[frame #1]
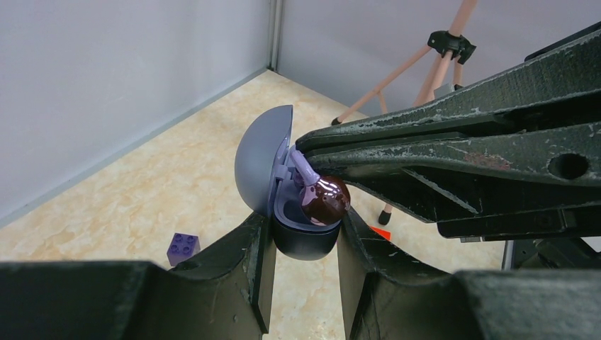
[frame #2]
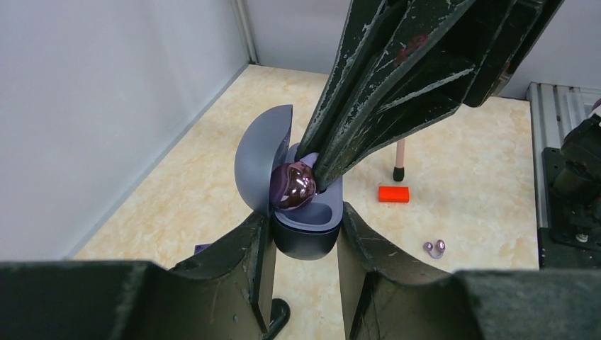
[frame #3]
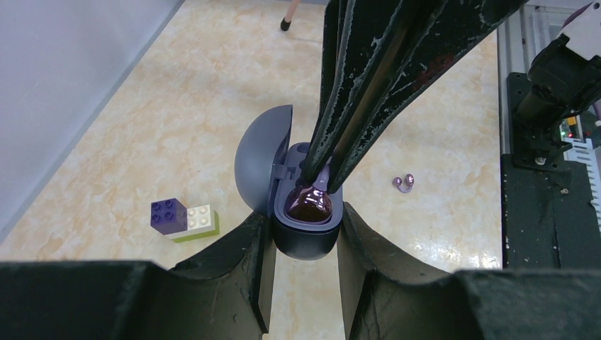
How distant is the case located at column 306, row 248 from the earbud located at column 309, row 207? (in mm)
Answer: They're about 16 millimetres apart.
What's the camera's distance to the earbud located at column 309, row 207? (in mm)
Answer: Looks like 112 millimetres.
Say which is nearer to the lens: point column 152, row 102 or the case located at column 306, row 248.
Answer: The case located at column 306, row 248, I think.
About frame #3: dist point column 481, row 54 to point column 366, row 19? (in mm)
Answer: 628 millimetres or so.
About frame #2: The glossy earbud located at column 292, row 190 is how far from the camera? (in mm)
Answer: It's about 108 millimetres away.
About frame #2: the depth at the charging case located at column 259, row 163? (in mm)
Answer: Around 106 millimetres.
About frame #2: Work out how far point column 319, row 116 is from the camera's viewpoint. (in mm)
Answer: Close to 113 millimetres.
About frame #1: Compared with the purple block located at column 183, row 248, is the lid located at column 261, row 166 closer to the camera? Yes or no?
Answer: Yes
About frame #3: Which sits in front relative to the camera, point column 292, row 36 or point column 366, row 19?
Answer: Looks like point column 366, row 19.
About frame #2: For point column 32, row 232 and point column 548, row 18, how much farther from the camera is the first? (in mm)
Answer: By about 382 millimetres.
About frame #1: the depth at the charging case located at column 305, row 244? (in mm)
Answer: Maybe 112 millimetres.
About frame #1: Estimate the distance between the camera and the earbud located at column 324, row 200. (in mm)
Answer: The camera is 103 millimetres from the earbud located at column 324, row 200.
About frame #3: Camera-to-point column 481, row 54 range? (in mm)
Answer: About 586 millimetres.
